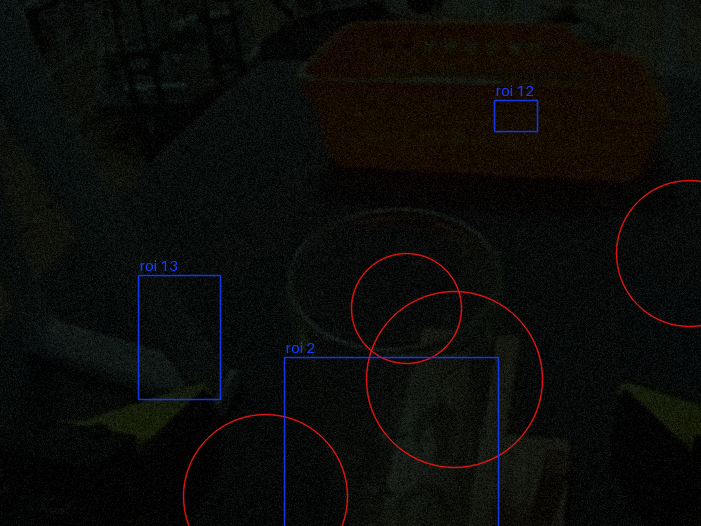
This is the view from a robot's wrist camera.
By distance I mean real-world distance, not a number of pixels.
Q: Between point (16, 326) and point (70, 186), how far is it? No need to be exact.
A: As the crow flies, point (70, 186) to point (16, 326) is 22cm.
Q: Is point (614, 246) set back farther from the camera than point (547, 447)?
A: Yes.
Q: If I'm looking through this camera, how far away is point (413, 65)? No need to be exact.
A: Point (413, 65) appears at a camera distance of 51cm.
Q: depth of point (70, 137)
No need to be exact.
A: The distance between the camera and point (70, 137) comes out to 20cm.
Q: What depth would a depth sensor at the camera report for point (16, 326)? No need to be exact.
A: The distance between the camera and point (16, 326) comes out to 36cm.
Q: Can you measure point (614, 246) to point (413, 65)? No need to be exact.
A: The estimated distance from point (413, 65) to point (614, 246) is 28cm.
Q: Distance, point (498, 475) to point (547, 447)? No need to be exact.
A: The estimated distance from point (547, 447) to point (498, 475) is 3cm.
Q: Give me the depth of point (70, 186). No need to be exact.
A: From where the picture was taken, point (70, 186) is about 21cm away.
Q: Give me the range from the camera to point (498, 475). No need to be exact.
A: The distance between the lens and point (498, 475) is 23cm.
